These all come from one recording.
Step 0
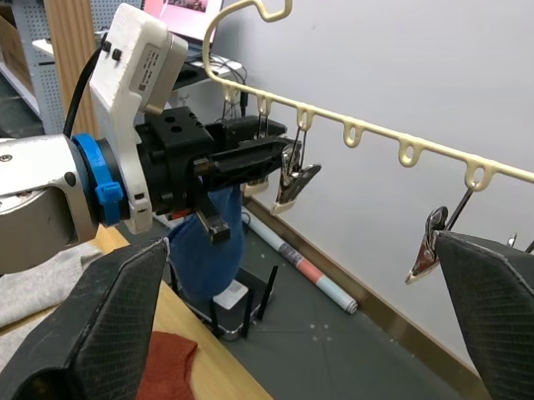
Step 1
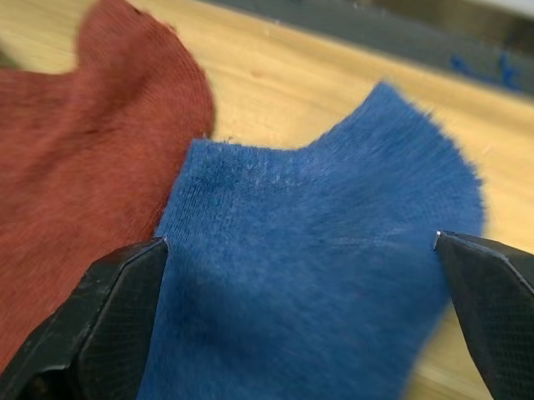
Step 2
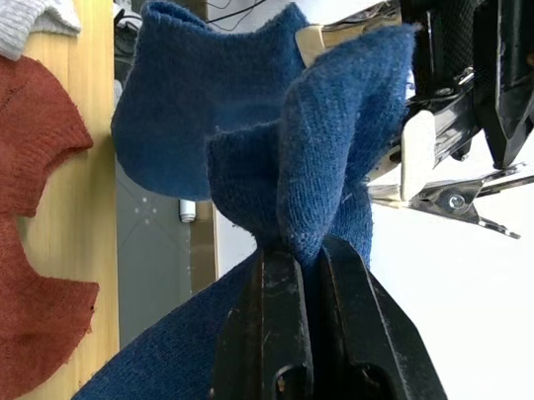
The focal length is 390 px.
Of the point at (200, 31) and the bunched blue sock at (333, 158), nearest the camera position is the bunched blue sock at (333, 158).
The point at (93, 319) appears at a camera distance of 24 cm.
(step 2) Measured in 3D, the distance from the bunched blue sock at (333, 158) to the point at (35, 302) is 21 cm.
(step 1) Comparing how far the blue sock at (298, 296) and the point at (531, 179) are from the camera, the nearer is the blue sock at (298, 296).
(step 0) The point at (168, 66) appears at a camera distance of 19 cm.
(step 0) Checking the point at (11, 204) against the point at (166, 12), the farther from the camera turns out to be the point at (166, 12).
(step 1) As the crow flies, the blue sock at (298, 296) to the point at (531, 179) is 9 cm.
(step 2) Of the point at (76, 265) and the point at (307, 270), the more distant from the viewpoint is the point at (76, 265).
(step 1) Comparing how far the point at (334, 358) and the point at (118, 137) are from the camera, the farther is the point at (118, 137).
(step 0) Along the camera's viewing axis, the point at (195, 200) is 23 cm out.
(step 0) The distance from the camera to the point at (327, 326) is 118 cm.
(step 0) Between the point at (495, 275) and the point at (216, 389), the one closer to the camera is the point at (495, 275).
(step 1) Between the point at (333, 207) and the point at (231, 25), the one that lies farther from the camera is the point at (231, 25).
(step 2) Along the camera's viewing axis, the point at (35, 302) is 21 cm out.
